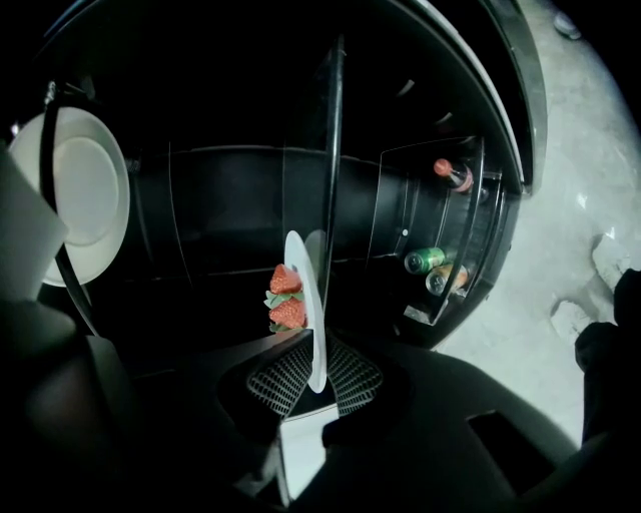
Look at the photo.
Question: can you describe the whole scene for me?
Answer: a wide, distorted view looks into a black, divided space, with a gripper at the bottom holding a flat white item next to some red strawberries. a white plate is on the left, and a couple of cans and a red-capped bottle are in a compartment on the right. a pale floor shows at the far right.

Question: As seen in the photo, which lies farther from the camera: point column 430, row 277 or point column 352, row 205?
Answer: Farther: point column 352, row 205

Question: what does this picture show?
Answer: a gripper holds a thin white object with strawberries beside it, in front of a dark container with a plate, cans and a bottle in it.

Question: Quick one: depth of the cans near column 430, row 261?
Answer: The depth is 0.334m.

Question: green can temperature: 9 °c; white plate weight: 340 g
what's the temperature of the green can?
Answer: the green can is at 9 °c.

